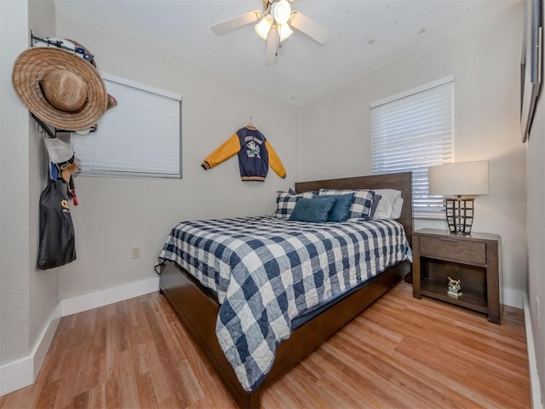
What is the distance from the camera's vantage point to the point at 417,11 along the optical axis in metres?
1.85

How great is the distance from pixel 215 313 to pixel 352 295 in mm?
940

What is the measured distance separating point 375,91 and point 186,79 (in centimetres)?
228

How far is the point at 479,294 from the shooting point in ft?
6.05

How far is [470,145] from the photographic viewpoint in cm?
201

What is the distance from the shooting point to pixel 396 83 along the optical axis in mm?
2510

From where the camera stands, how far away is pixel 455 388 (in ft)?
3.40

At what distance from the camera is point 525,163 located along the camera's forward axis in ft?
5.61

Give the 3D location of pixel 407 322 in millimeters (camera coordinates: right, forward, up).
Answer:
(993, 1589, -868)

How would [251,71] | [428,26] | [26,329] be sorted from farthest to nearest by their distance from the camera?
[251,71] → [428,26] → [26,329]

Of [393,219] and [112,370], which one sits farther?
[393,219]

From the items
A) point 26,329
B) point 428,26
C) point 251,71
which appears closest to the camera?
point 26,329

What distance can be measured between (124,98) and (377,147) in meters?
2.80

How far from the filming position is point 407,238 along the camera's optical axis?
2229 millimetres

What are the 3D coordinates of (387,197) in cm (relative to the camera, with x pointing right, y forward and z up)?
(124, 231, 8)

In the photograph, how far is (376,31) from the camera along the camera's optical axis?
80.7 inches

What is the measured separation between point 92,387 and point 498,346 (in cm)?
228

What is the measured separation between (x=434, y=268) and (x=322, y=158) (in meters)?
1.98

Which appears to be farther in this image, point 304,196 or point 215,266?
point 304,196

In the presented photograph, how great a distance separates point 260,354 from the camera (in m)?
0.89

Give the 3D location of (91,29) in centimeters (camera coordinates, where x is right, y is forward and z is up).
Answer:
(-161, 192, 156)

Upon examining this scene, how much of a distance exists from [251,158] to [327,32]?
161cm
